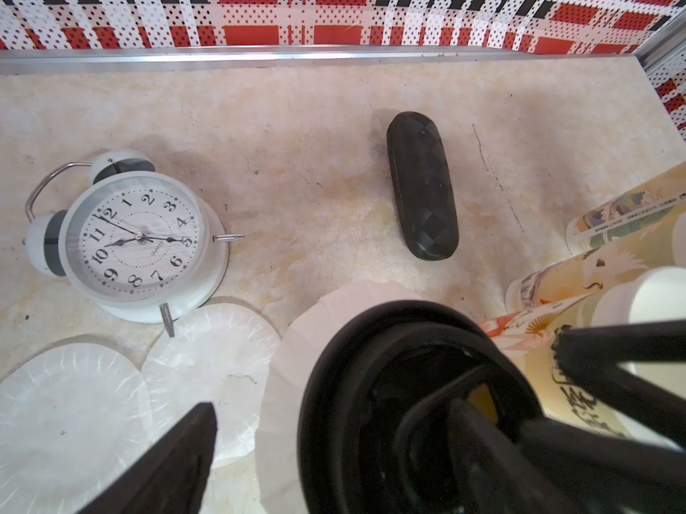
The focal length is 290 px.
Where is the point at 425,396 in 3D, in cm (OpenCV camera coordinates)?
(2.6, 4.2, 9.4)

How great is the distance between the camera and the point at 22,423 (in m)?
0.206

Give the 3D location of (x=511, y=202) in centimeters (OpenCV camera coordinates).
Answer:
(20.4, -6.3, 36.4)

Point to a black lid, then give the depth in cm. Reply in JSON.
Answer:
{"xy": [341, 365], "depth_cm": 9.8}

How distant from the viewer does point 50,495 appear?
0.199 m

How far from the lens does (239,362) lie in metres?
0.249

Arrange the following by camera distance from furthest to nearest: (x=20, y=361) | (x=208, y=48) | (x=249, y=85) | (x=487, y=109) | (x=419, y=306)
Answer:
(x=487, y=109), (x=208, y=48), (x=249, y=85), (x=20, y=361), (x=419, y=306)

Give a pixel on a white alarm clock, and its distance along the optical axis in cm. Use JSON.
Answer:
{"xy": [136, 240], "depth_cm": 21.9}

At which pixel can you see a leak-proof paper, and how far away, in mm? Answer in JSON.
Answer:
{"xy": [328, 321], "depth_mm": 105}

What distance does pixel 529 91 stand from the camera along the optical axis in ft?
1.404

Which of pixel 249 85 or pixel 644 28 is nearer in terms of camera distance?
pixel 249 85

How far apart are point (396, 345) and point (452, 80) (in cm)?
41.9

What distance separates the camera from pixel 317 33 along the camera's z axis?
1.275 feet

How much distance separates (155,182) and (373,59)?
312mm

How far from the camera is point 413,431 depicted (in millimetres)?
90

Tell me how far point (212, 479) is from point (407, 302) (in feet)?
0.745

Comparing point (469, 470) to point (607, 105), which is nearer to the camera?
point (469, 470)

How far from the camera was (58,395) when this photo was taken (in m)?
0.215

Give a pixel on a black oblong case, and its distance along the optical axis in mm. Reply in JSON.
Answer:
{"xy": [422, 187], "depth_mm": 300}

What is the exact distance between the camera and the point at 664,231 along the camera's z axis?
193mm

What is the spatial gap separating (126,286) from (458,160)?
365 mm
